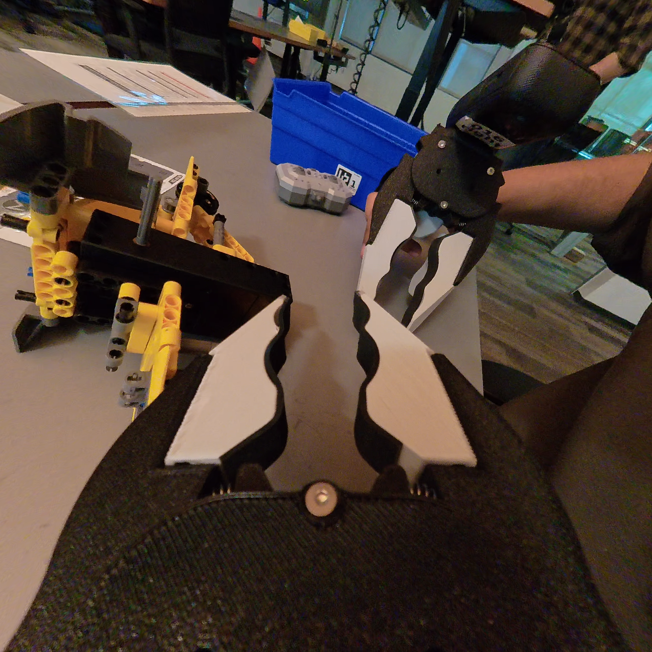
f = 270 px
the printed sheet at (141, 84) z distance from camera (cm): 48.0
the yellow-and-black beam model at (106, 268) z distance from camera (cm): 12.5
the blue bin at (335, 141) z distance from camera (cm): 38.6
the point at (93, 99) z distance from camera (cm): 38.5
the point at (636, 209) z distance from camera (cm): 28.2
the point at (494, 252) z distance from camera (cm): 265.7
